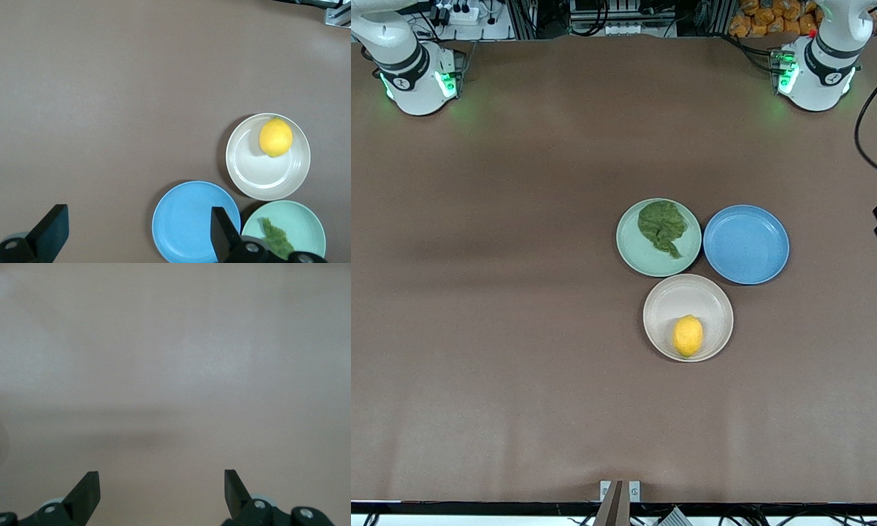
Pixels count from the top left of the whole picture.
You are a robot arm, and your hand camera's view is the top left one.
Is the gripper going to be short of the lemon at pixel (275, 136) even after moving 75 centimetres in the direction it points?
no

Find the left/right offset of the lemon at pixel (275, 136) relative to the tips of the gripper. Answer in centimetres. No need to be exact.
right: 26 centimetres

